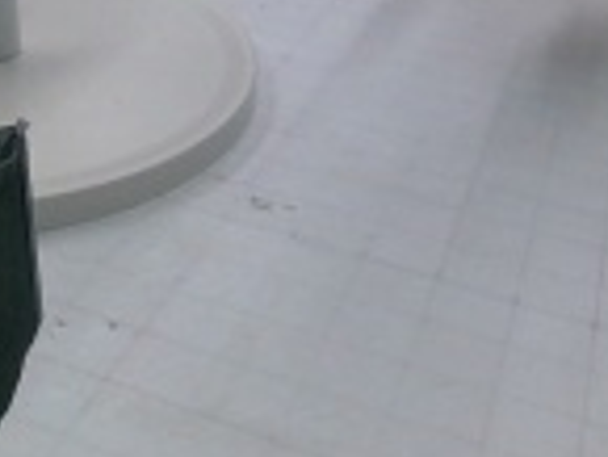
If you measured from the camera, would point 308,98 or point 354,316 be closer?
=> point 354,316
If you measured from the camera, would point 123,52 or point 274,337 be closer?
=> point 274,337
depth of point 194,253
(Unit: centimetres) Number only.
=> 28.6
